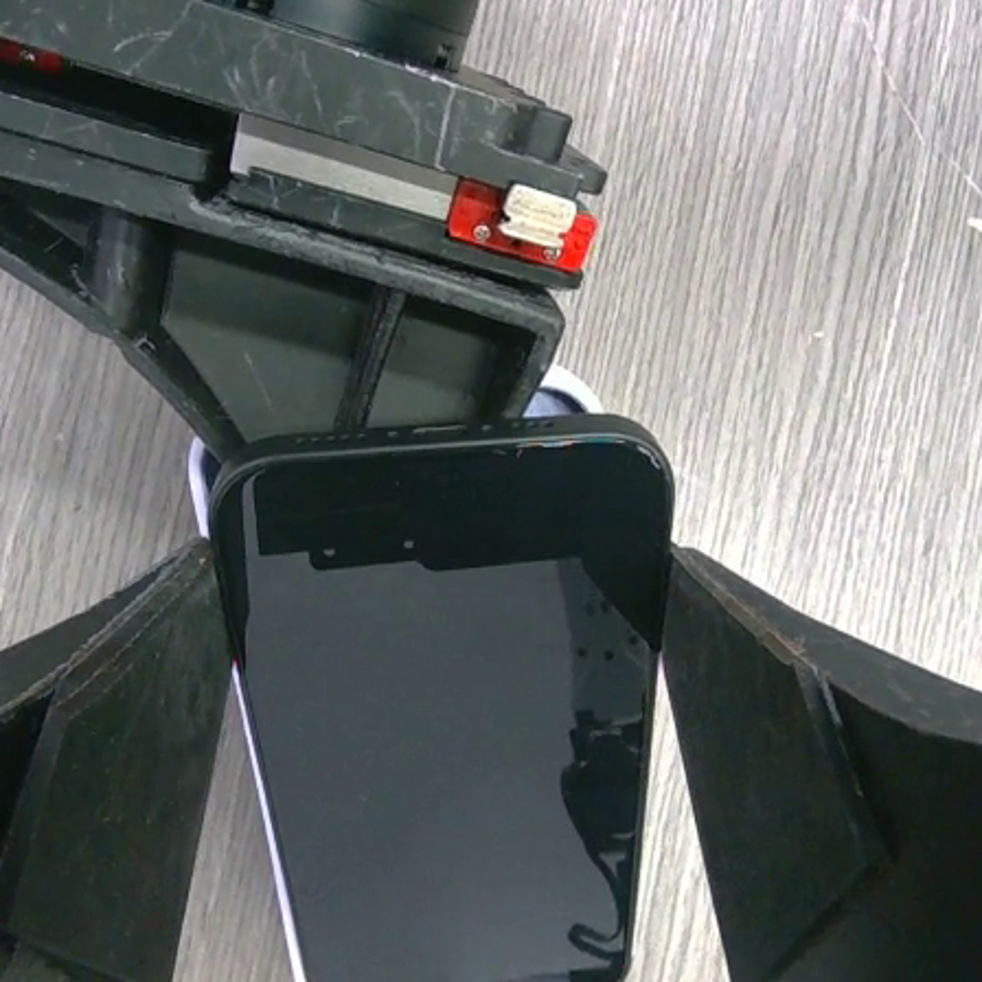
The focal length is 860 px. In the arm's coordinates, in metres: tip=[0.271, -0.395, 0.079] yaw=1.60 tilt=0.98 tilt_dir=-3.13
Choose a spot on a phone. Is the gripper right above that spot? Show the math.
Phone: at (446, 597)
Going straight down, the gripper lands at: (445, 561)
Error right in the image ≈ -0.001 m
Error up in the image ≈ -0.004 m
Image right, in the arm's axes = (cos(yaw), sin(yaw)) = (cos(1.60), sin(1.60)) = (-0.029, 1.000)
Image up, in the arm's axes = (-sin(yaw), cos(yaw)) = (-1.000, -0.029)
Move = error right × image right + error up × image up = -0.001 × (-0.029, 1.000) + (-0.004) × (-1.000, -0.029) = (0.004, -0.001) m
Target = tip + move = (0.271, -0.395) + (0.004, -0.001) = (0.275, -0.396) m
Length of the move = √(0.004² + (-0.001)²) = 0.004 m
Lined up (within 0.02 m)? 0.004 < 0.02, so yes
